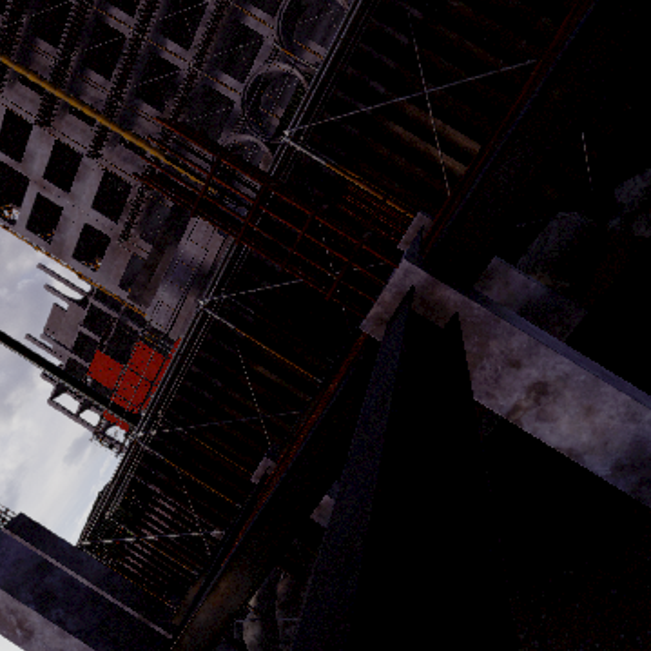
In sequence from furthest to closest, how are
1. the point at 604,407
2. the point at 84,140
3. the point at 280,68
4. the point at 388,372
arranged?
the point at 84,140 > the point at 280,68 > the point at 604,407 > the point at 388,372

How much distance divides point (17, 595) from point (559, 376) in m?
5.65

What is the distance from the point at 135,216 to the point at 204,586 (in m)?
35.1

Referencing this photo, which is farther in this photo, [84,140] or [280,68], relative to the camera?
[84,140]

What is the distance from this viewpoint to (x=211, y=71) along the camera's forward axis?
36525 mm

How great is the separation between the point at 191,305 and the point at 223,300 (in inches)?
176

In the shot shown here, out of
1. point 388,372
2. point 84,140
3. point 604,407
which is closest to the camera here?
point 388,372

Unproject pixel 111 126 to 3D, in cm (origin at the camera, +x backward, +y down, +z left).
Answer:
(-3587, -1214, 1324)

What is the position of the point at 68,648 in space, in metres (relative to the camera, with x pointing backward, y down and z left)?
(-5.70, 3.39, 2.70)

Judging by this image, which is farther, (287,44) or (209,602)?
(287,44)

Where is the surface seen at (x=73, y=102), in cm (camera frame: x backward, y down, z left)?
(-3592, -1363, 1562)

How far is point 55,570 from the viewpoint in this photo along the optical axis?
617 cm

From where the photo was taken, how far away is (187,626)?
18.0ft

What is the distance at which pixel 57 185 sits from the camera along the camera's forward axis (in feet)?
132

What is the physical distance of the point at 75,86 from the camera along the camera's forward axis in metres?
37.9

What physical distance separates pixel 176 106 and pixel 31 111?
11.1 meters

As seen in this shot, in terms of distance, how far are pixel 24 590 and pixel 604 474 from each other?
5.69m

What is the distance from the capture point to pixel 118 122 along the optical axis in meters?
38.2

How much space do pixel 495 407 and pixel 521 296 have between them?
507 cm

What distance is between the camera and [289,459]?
7852mm

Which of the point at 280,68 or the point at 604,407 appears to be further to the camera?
the point at 280,68

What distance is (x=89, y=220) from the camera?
40243 mm

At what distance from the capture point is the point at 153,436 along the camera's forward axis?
51.6 feet
